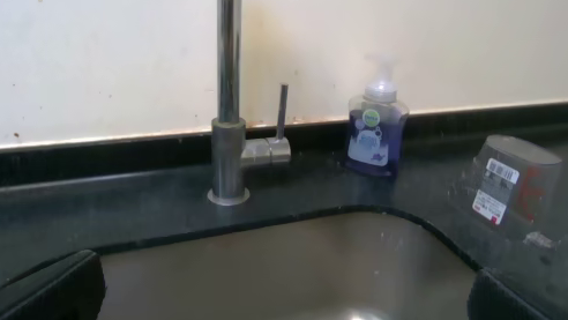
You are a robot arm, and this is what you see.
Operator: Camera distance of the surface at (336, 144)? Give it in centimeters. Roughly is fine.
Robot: 54 centimeters, roughly.
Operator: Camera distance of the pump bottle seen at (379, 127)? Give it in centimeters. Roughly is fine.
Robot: 46 centimeters, roughly.
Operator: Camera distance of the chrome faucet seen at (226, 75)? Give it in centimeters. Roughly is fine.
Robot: 36 centimeters, roughly.
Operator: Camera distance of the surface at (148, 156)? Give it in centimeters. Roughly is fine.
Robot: 47 centimeters, roughly.
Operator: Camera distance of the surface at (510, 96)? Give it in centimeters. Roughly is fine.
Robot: 67 centimeters, roughly.
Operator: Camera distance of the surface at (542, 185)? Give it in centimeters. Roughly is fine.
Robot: 37 centimeters, roughly.
